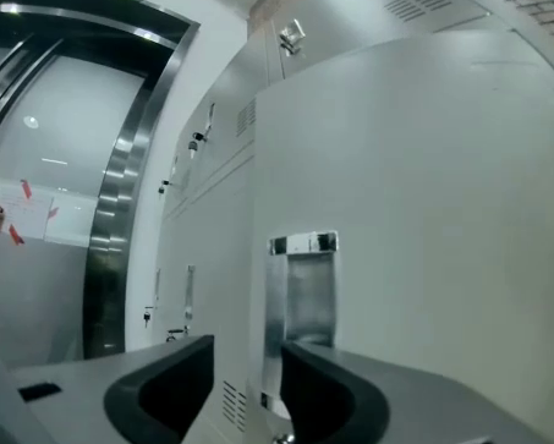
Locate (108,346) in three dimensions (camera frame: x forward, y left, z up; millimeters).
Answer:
(369, 549, -409)

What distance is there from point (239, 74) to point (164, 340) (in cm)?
72.6

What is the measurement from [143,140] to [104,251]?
0.522 meters

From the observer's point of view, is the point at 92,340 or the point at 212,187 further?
the point at 92,340

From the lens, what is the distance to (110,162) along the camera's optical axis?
26.84 inches

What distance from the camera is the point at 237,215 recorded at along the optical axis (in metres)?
0.253

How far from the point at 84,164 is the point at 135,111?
1.482ft

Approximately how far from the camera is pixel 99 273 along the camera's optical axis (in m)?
0.538

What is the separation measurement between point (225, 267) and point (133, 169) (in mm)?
669

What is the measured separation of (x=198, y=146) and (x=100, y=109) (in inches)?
35.36

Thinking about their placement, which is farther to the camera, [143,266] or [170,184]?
[170,184]

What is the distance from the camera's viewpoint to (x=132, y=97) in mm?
839

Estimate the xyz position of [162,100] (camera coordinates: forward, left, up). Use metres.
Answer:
(0.758, 0.562, 0.647)

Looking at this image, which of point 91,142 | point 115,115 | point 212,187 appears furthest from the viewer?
point 115,115

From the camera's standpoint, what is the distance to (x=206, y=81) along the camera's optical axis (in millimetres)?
1045

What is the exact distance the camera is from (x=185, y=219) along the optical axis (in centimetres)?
41.7

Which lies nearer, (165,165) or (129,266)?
(129,266)

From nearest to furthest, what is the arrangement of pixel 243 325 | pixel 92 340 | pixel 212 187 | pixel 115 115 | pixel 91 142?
pixel 243 325 < pixel 212 187 < pixel 92 340 < pixel 91 142 < pixel 115 115

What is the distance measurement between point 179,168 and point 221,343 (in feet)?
1.920

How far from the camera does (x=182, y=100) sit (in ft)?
2.835

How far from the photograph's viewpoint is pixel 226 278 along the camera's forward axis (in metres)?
0.239

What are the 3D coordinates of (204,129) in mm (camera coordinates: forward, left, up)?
(466, 192, 265)

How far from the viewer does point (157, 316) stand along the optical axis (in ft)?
1.510
